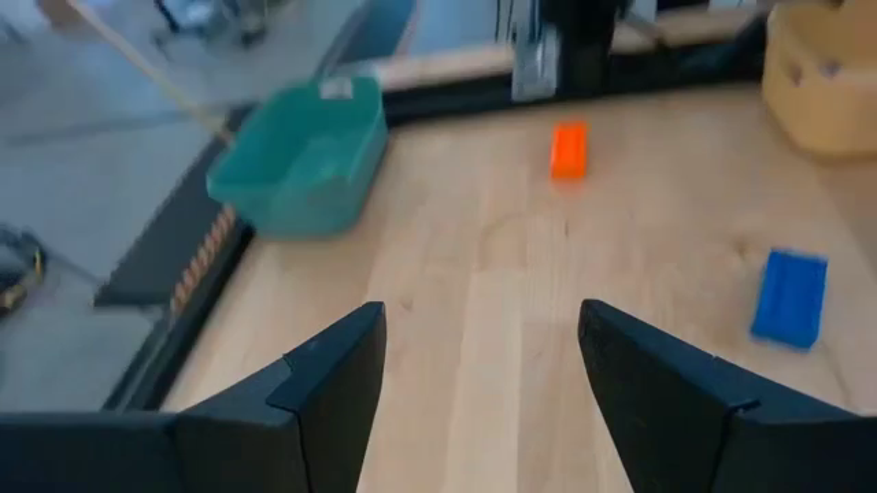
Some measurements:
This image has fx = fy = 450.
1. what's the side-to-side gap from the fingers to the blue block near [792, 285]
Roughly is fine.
Approximately 22 cm to the right.
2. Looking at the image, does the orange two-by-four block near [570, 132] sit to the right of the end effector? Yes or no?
Yes.
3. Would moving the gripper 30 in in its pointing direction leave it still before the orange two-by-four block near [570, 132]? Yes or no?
No.
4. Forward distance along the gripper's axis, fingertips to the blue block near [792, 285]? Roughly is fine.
About 16 cm, forward only.
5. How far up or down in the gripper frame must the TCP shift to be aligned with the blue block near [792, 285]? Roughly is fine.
Move 6 cm down.
